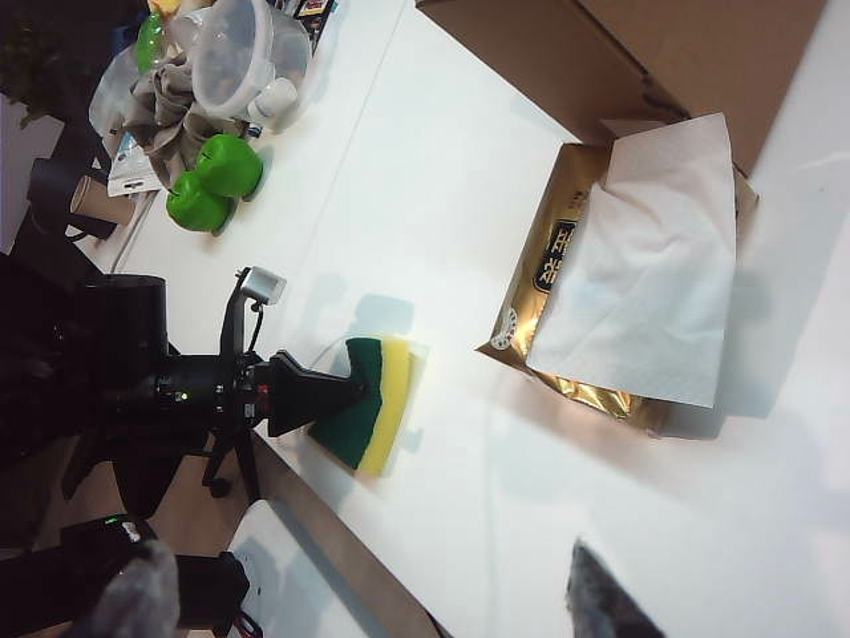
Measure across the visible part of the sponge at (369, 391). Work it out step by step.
Physical span ≈ 10.8 cm
Endpoints: (341, 461), (390, 339)
Apparent span = √((390 - 341)² + (461 - 339)²) = 131 px
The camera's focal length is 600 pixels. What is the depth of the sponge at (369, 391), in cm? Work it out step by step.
Distance = focal length × physical span / apparent span = 600 × 10.8 / 131 = 49.5 cm
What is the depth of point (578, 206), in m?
0.316
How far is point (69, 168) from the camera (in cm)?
130.2
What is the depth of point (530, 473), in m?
0.367
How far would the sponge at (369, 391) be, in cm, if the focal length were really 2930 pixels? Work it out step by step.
Distance = focal length × physical span / apparent span = 2930 × 10.8 / 131 = 241.6 cm
